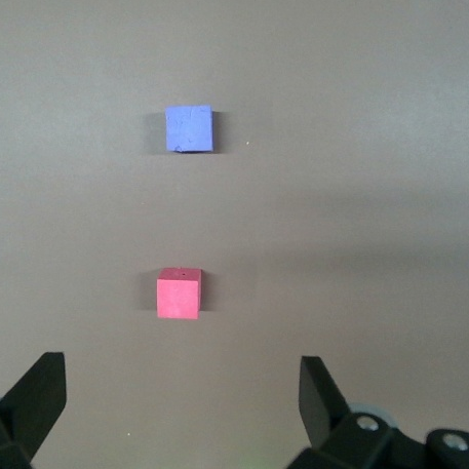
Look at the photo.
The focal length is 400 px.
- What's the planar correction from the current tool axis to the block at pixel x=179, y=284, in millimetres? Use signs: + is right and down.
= -33, 56
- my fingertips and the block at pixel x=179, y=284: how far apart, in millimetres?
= 415
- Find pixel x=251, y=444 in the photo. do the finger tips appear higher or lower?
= higher
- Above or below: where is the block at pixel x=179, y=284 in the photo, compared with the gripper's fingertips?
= above
